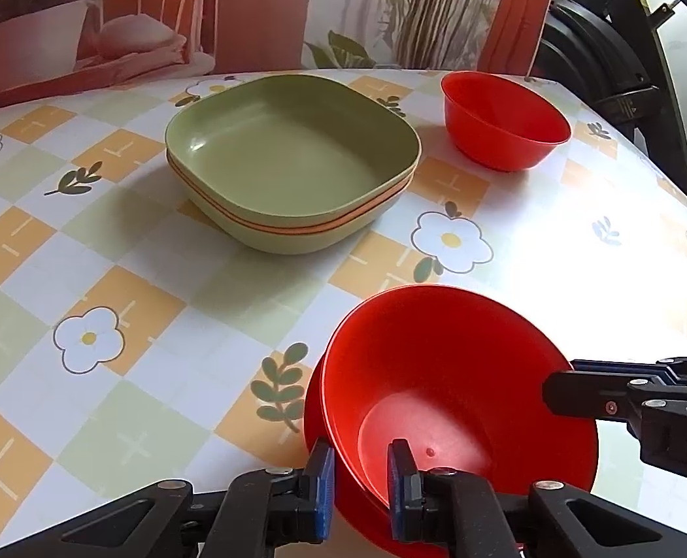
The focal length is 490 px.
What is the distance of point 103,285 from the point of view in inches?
10.37

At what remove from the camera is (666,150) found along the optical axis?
0.670 metres

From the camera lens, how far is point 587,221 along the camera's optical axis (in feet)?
1.266

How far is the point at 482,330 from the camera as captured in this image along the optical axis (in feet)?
0.700

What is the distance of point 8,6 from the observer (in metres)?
0.362

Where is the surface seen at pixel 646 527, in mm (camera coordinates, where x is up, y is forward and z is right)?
(-42, 64, 53)

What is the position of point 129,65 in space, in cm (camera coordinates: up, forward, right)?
(25.8, 50.1, -25.1)

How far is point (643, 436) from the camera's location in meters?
0.129

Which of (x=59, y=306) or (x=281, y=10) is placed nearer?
(x=59, y=306)

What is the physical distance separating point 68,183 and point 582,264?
39.1cm

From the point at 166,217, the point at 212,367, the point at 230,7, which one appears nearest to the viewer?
the point at 212,367

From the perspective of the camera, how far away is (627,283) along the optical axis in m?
0.344

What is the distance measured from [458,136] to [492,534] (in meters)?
0.367

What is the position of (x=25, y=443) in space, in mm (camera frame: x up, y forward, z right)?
(-76, 195, -159)

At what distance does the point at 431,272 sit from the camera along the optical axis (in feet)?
1.025

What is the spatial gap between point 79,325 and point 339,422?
160 mm

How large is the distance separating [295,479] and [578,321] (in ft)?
0.875

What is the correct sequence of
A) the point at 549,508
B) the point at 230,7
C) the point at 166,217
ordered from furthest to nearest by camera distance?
the point at 230,7 → the point at 166,217 → the point at 549,508

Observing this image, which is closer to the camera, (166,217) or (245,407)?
(245,407)

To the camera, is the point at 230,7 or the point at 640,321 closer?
the point at 640,321

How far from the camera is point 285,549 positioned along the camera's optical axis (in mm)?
187

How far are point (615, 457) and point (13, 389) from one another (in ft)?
1.122

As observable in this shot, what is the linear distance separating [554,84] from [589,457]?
58.0 cm
